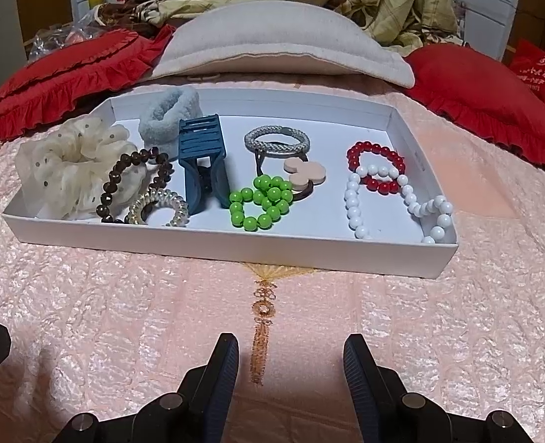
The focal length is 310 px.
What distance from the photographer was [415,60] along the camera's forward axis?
17.85 inches

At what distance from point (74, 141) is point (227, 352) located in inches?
9.39

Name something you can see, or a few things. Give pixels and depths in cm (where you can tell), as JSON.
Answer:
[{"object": "silver bangle", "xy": [278, 141]}, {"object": "clear coil tie", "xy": [157, 209]}, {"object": "white pillow", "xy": [283, 44], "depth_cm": 38.0}, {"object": "cream scrunchie", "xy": [72, 166], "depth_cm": 21.0}, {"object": "brown bead bracelet", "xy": [134, 178]}, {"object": "red bead bracelet", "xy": [375, 168]}]

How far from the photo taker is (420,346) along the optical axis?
0.147 m

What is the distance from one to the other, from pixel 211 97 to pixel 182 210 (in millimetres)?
171

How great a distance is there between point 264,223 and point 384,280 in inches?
3.36

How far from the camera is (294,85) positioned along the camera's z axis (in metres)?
0.416

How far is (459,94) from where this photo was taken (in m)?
0.377

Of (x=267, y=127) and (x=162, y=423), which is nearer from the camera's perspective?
(x=162, y=423)

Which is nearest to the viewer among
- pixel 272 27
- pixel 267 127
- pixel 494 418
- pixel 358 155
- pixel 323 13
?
pixel 494 418

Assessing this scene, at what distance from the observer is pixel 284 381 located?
5.31 inches

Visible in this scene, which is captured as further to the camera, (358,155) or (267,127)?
(267,127)

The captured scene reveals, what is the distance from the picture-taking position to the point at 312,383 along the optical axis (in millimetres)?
134

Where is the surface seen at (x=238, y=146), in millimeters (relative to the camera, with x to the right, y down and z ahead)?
(-32, -71, 281)

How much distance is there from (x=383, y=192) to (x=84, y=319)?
0.766 ft

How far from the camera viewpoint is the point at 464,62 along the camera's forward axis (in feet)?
1.311

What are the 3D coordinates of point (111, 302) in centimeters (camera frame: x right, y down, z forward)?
(-9.9, 4.6, 16.3)

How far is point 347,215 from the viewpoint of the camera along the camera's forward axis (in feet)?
0.710
